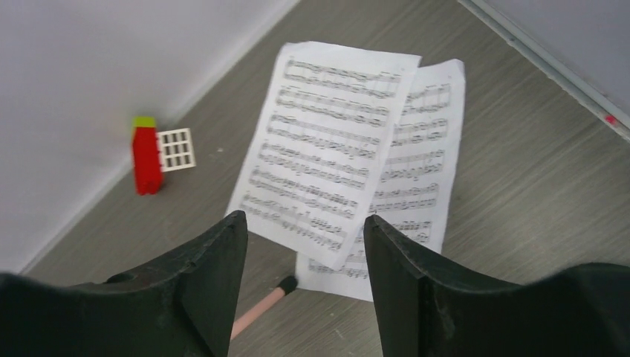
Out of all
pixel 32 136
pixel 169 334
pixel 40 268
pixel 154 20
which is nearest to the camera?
pixel 169 334

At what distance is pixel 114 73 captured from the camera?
1.551 feet

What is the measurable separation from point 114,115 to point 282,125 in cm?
28.8

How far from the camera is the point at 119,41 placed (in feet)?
1.445

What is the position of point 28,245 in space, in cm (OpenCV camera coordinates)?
(-58.2, 12.9, 65.5)

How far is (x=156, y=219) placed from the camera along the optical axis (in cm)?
55.9

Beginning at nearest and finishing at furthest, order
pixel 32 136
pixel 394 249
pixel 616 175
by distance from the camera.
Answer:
pixel 394 249 < pixel 616 175 < pixel 32 136

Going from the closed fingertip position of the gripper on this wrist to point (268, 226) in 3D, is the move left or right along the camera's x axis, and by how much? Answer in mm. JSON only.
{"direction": "left", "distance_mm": 58}

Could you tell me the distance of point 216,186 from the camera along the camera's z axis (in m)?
0.519

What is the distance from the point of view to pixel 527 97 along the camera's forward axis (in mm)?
367

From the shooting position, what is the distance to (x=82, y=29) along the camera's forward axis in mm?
407

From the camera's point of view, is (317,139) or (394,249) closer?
(394,249)

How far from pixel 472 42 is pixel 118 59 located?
48.6 centimetres

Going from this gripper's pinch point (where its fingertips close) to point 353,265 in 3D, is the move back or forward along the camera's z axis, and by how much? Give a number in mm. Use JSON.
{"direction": "forward", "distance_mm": 227}

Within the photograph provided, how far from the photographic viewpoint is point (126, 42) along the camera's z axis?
1.465 feet

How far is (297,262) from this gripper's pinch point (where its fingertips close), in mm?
308

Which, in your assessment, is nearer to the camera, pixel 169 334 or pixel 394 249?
pixel 169 334

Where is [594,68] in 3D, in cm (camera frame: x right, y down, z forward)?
(29.5, -11.8, 33.1)

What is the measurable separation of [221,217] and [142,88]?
9.70 inches

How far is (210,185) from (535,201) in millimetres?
445

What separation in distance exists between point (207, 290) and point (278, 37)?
0.498 meters

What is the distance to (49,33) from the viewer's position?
39.0 cm

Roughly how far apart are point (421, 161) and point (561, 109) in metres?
0.160

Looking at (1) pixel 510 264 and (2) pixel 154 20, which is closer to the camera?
(1) pixel 510 264

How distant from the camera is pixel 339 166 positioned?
44.0cm

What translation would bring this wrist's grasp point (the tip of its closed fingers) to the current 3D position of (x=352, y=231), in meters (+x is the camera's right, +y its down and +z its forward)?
(0.055, 0.044, 0.256)

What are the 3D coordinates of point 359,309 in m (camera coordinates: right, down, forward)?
(0.060, 0.159, 0.402)
